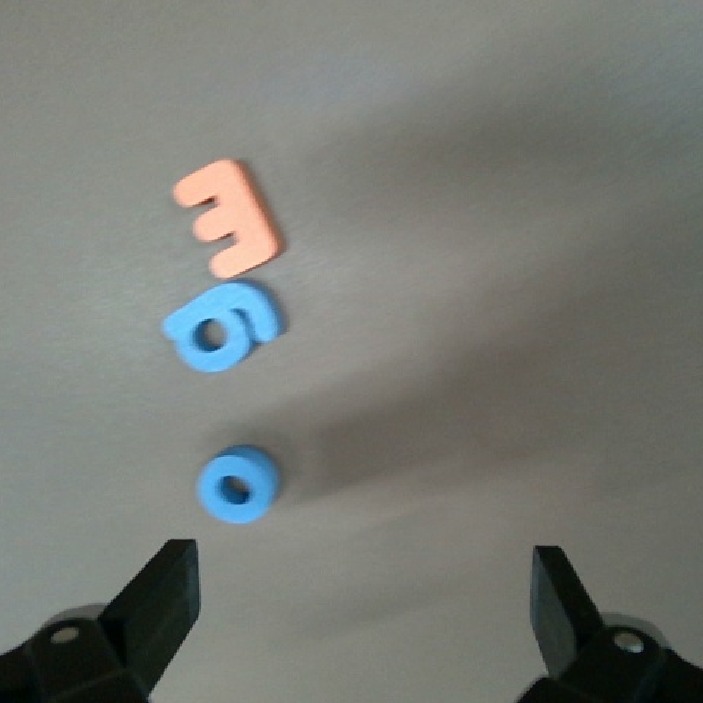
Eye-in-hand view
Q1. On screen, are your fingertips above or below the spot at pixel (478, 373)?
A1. below

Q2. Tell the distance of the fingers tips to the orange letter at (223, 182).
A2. 12.1 centimeters

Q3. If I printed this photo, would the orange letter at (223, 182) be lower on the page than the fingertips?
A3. no

